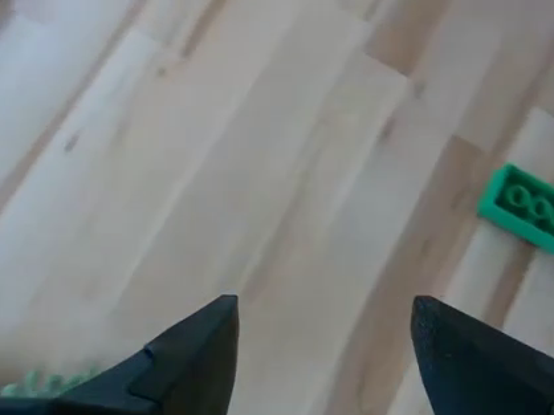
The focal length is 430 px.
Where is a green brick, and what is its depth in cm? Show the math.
Location: (534, 208)
Endpoints: (522, 236), (549, 186)
Size in the image = sqrt((549 - 522)^2 + (236 - 186)^2) = 57 px
Actual size ≈ 3.6 cm
Distance = focal length * actual size / size in the image = 430 * 3.6 / 57 = 27.2 cm
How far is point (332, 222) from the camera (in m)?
0.277
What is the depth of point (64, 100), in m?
0.270
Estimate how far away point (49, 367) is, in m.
0.249
